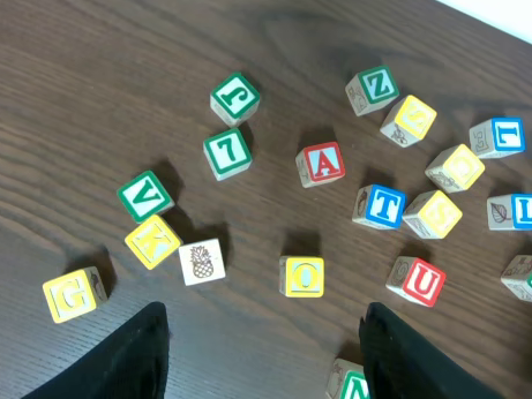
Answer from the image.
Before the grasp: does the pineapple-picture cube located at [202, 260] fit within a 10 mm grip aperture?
No
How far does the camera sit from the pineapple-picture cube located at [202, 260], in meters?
Maybe 0.279 m.
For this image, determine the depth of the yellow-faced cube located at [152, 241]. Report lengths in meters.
0.276 m.
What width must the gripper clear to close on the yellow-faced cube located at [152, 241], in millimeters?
Something like 31 mm.
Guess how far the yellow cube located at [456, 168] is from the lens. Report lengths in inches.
About 12.5 in.
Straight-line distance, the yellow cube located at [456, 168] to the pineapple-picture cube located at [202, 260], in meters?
That's roughly 0.224 m.
